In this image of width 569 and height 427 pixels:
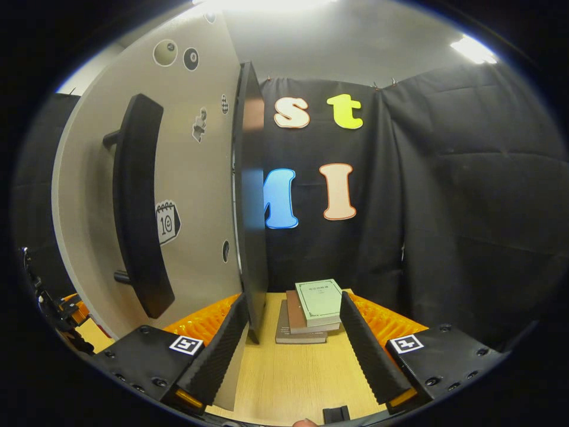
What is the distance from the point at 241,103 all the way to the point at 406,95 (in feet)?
2.821

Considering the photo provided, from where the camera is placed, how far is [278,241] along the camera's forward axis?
0.832 m

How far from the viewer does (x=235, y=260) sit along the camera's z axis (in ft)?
1.350

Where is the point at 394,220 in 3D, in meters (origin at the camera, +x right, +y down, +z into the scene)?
(0.508, 0.033, 0.779)

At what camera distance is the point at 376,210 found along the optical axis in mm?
838

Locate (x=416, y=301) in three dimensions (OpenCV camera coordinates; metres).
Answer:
(0.569, 0.433, 0.598)

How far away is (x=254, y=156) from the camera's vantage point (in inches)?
19.71

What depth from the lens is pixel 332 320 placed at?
1.582 ft

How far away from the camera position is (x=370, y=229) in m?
0.852

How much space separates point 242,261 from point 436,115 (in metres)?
0.958

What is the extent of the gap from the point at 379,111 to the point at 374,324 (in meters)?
1.131

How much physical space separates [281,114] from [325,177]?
41.5cm

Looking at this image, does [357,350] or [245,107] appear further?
[245,107]

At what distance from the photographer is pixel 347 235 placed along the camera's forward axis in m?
0.857

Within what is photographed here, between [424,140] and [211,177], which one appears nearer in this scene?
[211,177]

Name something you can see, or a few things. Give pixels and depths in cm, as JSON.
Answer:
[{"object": "cabinet door", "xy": [248, 201], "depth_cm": 44.0}]

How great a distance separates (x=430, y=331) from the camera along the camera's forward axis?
2.19 inches
